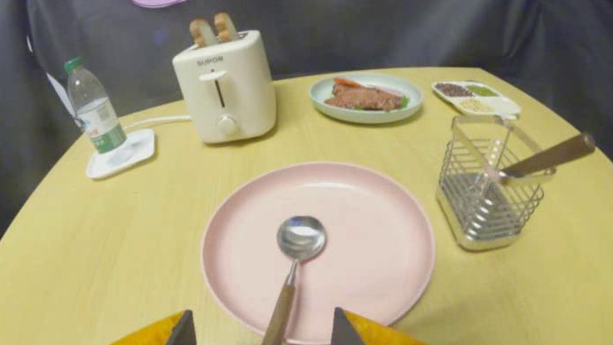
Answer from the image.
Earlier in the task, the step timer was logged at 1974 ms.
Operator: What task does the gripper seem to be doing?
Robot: It seems to be picking up or placing a spoon on a pink plate.
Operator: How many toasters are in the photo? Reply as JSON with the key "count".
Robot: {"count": 1}
Operator: Guess how far the pink plate at (376, 226) is from the lens.
Robot: 10.9 inches.
Operator: Which is the more faraway one, the spot at (286, 288) or the cream toaster at (225, 84)?
Robot: The cream toaster.
Operator: Assess if the round wooden table at (92, 253) is at a larger distance from the camera than the small divided dish at (478, 98).
Robot: Nope.
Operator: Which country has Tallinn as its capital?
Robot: Estonia
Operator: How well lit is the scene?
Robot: It is brightly and fairly evenly lit, though the image is slightly soft.
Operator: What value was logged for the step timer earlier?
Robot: 1974 ms
